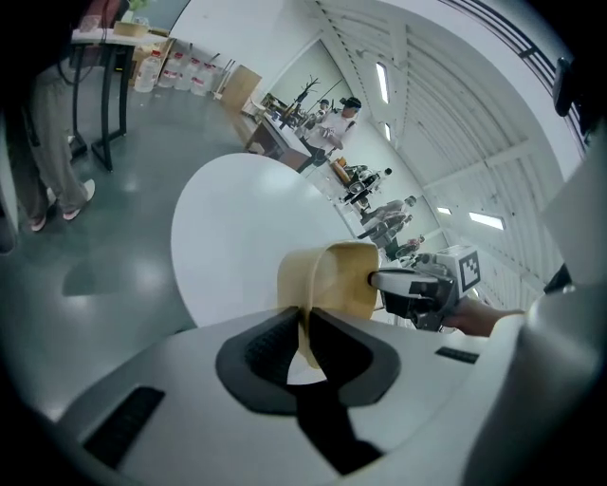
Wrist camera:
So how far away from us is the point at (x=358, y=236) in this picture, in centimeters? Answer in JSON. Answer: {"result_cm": 115.8}
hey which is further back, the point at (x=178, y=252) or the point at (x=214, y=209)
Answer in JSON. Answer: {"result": "point at (x=214, y=209)"}
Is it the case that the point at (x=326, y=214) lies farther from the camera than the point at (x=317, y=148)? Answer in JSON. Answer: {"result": false}
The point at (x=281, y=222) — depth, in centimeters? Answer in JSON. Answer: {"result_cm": 27.9}
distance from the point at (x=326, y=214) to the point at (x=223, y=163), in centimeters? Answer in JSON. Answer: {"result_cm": 31.7}
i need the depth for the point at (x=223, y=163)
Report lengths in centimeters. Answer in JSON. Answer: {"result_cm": 21.5}
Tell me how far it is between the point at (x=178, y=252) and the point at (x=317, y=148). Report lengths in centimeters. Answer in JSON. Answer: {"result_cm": 197.0}
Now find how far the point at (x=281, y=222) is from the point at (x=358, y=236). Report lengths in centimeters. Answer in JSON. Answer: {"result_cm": 101.7}
